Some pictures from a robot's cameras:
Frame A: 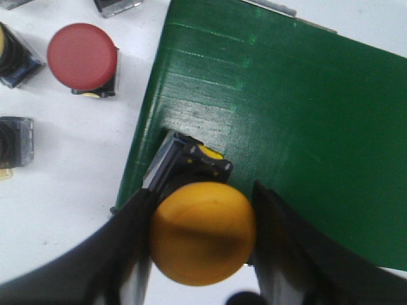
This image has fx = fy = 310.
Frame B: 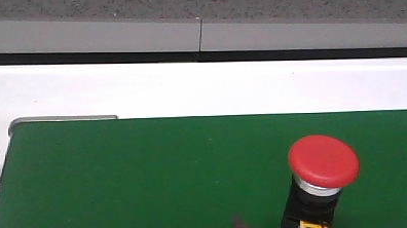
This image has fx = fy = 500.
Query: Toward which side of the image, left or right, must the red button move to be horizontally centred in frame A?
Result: right
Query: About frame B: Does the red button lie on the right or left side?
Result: right
